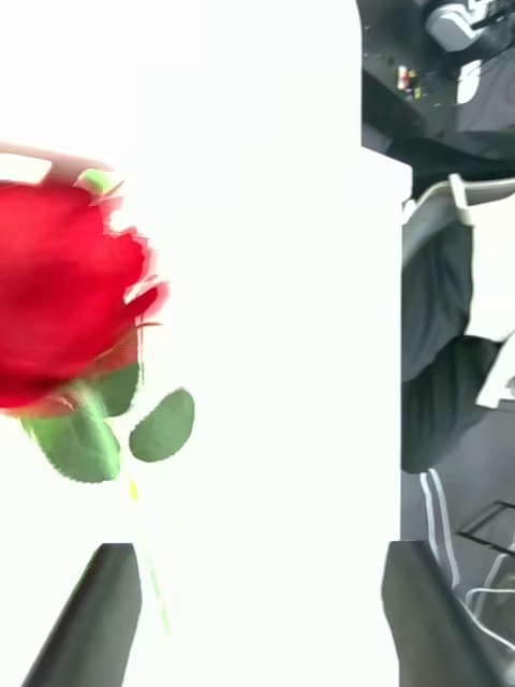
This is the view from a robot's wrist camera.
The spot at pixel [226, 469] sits 0.285 m from the camera.
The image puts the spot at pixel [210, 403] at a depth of 0.270 m.
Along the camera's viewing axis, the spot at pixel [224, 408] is 0.278 m out.
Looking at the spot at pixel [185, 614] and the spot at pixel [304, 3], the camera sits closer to the spot at pixel [185, 614].
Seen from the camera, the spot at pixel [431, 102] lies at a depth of 1.569 m.
